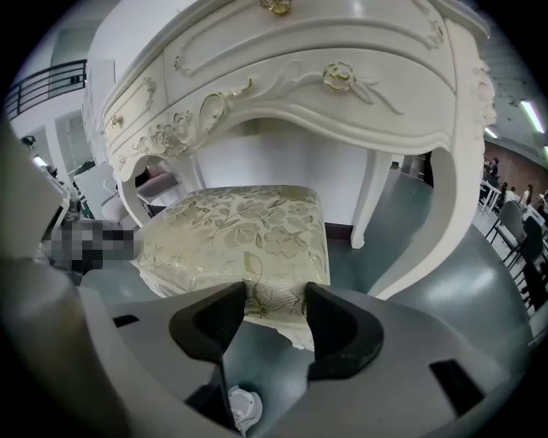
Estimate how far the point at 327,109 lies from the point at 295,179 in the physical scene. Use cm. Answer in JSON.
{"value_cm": 49.8}
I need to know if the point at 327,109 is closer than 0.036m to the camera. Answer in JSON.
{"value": false}
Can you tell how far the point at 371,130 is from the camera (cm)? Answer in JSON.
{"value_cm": 8.4}
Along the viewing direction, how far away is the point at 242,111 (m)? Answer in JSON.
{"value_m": 0.117}
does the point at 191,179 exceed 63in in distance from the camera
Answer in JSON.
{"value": false}
